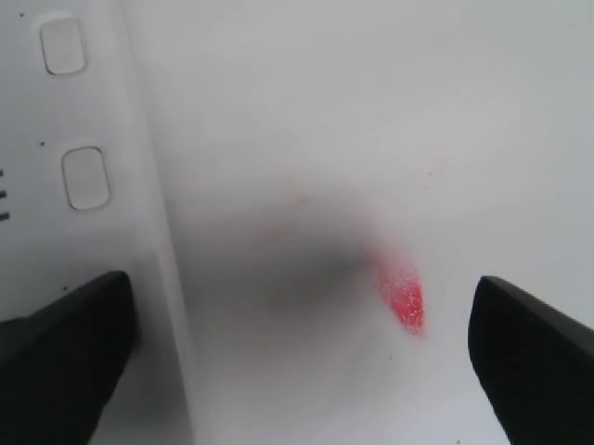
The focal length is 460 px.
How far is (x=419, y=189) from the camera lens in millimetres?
164

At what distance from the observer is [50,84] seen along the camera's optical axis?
0.13 metres

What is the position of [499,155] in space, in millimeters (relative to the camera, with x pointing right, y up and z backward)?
(74, 18, -168)

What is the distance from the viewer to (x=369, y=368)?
0.506 ft

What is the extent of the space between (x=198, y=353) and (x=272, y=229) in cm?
4.7

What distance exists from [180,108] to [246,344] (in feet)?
0.28

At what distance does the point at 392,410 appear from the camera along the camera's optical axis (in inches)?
6.02

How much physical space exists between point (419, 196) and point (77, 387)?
0.12m

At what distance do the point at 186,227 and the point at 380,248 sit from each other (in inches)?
2.67

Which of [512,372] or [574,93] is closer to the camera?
[512,372]

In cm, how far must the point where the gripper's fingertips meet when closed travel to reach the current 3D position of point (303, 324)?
3.5

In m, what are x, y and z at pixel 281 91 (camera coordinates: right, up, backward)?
(-0.005, 0.041, -0.165)

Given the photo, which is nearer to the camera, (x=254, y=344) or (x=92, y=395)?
(x=92, y=395)

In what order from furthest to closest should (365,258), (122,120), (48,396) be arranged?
(365,258) → (122,120) → (48,396)

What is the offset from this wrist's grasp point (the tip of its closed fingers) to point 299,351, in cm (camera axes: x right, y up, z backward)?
(-0.1, -1.6, -3.3)

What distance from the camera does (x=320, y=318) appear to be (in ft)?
0.51

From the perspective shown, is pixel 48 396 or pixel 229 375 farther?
pixel 229 375

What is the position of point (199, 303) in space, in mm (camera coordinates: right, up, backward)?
(-32, -33, -153)

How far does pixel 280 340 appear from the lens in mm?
153

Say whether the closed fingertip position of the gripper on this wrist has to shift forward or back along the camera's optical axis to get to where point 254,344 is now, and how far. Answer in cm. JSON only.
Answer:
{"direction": "forward", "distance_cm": 3.2}

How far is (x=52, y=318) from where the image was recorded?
90mm

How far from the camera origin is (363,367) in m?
0.15

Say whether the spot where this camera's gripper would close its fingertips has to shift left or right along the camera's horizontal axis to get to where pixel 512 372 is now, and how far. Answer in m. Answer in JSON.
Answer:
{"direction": "right", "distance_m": 0.046}

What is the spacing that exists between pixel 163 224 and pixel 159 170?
0.02 m

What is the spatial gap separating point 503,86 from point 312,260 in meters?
0.10

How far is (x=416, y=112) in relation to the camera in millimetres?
168

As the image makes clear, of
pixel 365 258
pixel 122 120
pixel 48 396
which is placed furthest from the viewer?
pixel 365 258
